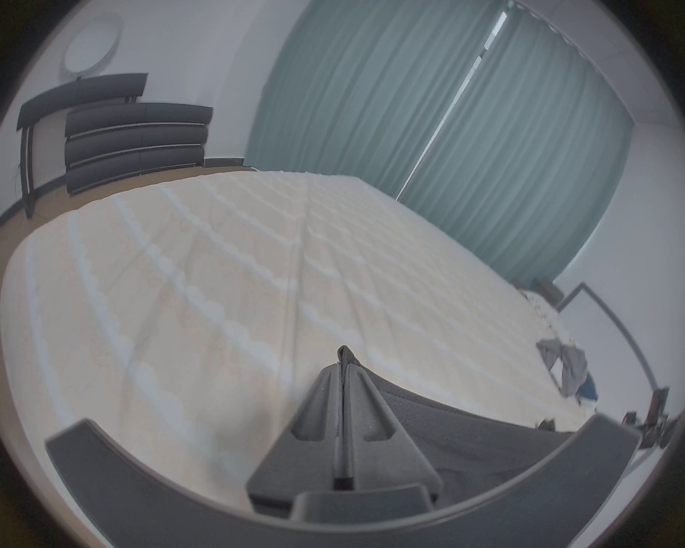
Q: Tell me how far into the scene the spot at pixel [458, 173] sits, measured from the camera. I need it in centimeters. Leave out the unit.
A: 112.2
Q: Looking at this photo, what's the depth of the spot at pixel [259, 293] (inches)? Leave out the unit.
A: 7.1
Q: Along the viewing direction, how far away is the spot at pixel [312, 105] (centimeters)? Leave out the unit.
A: 124.6
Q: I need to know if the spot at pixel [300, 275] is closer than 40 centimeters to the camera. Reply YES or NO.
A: YES.
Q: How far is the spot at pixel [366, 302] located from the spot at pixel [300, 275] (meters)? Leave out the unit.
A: 0.091
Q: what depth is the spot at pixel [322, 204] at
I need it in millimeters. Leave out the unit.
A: 452
